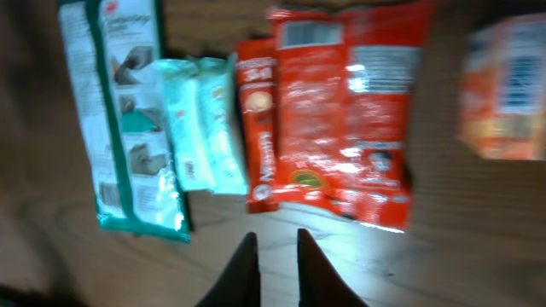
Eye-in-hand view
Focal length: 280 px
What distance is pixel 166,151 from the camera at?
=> 28.2 cm.
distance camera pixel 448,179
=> 21.2 cm.
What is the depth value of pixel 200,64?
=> 24.3 cm.
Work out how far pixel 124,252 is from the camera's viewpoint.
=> 37.1 cm.
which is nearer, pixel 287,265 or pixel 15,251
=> Pixel 287,265.
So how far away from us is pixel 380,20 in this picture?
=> 18.3 cm.
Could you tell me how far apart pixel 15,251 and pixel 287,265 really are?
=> 49.7 cm.
